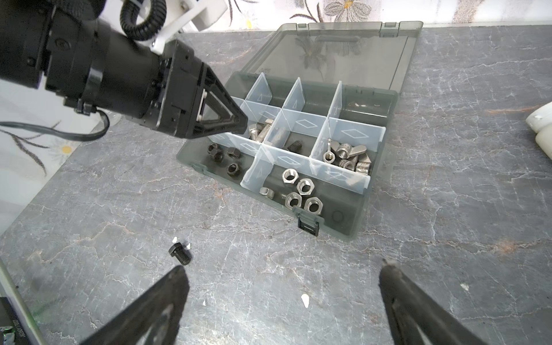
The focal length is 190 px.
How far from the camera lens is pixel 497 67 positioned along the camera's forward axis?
11.39 inches

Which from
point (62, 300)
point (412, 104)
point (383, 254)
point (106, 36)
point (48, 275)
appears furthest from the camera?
point (48, 275)

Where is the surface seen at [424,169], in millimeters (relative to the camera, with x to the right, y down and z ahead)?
(189, 2, 255)

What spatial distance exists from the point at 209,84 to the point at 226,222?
0.641 feet

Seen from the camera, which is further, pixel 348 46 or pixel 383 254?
pixel 348 46

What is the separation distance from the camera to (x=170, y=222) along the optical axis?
0.333m

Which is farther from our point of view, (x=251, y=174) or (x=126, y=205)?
(x=126, y=205)

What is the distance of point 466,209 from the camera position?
223 mm

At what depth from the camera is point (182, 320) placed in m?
0.258

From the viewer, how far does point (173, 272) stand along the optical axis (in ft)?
0.311

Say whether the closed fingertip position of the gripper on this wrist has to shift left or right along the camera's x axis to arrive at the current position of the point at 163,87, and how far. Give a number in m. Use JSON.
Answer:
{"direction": "left", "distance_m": 0.091}

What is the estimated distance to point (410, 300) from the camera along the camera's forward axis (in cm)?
7.5

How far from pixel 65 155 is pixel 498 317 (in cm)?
89.6

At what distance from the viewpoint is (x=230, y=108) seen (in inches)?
8.06

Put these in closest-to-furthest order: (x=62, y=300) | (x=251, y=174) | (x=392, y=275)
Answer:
(x=392, y=275) < (x=251, y=174) < (x=62, y=300)

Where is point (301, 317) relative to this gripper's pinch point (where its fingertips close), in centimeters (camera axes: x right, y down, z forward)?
(2.3, 10.9, 12.7)

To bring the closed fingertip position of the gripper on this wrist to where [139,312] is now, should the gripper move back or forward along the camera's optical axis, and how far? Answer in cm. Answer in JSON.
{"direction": "back", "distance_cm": 2.9}

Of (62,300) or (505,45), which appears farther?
(62,300)

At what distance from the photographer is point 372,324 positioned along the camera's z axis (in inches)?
7.99

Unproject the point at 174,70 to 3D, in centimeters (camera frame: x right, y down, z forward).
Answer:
(-8.0, -6.8, 14.7)

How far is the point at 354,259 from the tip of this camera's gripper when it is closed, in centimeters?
17.1

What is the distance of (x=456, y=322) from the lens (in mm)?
64

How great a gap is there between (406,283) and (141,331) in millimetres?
99

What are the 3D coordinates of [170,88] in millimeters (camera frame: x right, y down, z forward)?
(-83, -56, 147)

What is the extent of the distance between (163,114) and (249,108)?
20.2 centimetres

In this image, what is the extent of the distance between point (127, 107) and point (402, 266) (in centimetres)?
30.1

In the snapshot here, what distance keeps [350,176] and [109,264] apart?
41.4cm
